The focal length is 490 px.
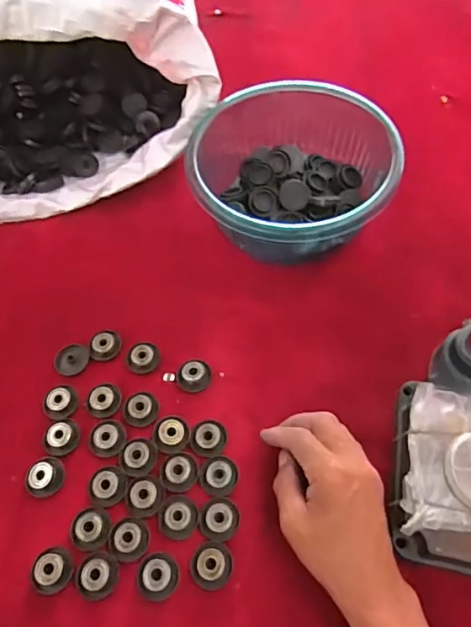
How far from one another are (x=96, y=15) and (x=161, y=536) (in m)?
0.49

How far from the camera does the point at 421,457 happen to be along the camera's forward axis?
0.38 meters

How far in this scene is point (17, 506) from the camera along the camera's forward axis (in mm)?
414

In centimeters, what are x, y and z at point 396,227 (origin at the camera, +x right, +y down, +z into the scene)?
(18.6, -10.0, 56.2)

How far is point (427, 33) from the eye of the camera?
721 millimetres

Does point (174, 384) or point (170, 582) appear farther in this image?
point (174, 384)

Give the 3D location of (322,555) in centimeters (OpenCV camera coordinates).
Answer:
(6.0, 16.8, 33.8)

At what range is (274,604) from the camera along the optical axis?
0.37 m

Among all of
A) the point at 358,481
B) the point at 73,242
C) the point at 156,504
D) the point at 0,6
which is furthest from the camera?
the point at 73,242

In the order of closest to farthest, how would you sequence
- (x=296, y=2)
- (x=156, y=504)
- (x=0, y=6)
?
(x=156, y=504), (x=0, y=6), (x=296, y=2)

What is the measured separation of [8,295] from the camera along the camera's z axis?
1.763 feet

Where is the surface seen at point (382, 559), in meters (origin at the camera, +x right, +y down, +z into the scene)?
(0.101, 0.170, 0.336)

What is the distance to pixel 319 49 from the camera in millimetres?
732

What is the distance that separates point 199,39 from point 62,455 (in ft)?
1.46

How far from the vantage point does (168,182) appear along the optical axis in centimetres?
56.6

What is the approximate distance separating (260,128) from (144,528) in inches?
17.37

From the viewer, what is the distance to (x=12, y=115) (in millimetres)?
603

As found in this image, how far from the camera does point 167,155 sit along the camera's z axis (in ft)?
1.83

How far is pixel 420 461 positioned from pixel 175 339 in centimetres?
24.9

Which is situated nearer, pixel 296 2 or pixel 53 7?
pixel 53 7

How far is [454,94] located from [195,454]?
1.869 ft

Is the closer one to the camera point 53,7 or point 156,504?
point 156,504

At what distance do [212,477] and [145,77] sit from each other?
0.49 meters
